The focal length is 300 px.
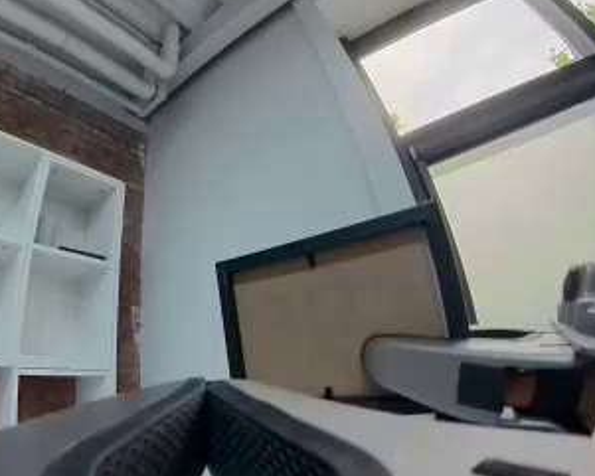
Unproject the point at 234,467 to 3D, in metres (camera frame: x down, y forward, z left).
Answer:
(0.078, 0.085, 0.017)

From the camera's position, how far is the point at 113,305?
766 millimetres

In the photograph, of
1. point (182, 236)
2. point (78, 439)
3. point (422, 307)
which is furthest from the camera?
point (182, 236)

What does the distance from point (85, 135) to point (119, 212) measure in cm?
64.3

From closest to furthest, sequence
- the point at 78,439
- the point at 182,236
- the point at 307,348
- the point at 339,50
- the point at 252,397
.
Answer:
the point at 78,439 → the point at 252,397 → the point at 307,348 → the point at 339,50 → the point at 182,236

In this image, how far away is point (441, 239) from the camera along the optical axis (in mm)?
168

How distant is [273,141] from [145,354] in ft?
3.373

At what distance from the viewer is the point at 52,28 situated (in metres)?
0.784

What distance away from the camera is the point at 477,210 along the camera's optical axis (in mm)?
1026

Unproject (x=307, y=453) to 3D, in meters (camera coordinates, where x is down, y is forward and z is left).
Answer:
(0.053, 0.066, -0.005)

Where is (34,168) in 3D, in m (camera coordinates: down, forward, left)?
(-0.233, 0.694, 0.817)

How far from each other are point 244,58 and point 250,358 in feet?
4.950

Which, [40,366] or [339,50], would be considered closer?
[40,366]

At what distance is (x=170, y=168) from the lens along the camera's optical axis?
1.355 m

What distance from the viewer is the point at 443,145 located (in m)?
1.070

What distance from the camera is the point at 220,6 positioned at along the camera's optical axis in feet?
4.433

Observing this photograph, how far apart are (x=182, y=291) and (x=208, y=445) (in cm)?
109.8

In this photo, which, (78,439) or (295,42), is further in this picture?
(295,42)

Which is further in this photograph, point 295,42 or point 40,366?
point 295,42

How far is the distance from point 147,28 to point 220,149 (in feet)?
2.799

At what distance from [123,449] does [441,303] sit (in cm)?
16.1

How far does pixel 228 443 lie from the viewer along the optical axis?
3.47 inches

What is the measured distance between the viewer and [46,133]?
3.139 ft
